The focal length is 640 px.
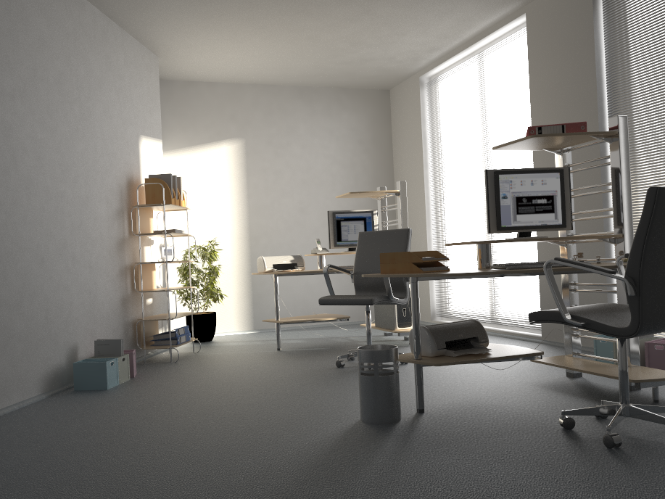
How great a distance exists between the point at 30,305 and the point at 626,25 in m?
4.64

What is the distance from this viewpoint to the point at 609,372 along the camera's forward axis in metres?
3.53

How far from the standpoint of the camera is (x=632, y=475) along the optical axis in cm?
232

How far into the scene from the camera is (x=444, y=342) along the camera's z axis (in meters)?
3.44

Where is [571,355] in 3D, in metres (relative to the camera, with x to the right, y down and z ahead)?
(1.52, 0.68, 4.11)

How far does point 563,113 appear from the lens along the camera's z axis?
5351 mm

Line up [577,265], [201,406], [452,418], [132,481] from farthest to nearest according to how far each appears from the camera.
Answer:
[201,406] > [452,418] > [577,265] > [132,481]

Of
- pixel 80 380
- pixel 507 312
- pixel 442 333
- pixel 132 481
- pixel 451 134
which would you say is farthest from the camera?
pixel 451 134

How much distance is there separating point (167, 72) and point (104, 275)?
116 inches

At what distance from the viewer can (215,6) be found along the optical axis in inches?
213

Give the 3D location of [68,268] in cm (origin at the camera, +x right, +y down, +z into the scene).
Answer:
(-192, 14, 463)

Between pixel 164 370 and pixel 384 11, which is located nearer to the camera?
pixel 164 370

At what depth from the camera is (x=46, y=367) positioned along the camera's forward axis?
4278 millimetres

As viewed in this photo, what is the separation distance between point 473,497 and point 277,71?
19.7 ft

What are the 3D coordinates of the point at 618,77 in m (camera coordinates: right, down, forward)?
(2.14, -1.29, 4.88)

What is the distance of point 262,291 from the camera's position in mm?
7723

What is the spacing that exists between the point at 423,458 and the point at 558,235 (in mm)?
3387

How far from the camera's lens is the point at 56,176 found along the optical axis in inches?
179

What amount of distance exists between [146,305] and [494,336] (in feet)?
11.1

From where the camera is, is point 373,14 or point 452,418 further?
point 373,14

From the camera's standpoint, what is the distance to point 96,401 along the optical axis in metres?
4.03

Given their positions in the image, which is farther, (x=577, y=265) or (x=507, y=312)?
(x=507, y=312)

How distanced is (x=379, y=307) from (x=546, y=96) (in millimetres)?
2437
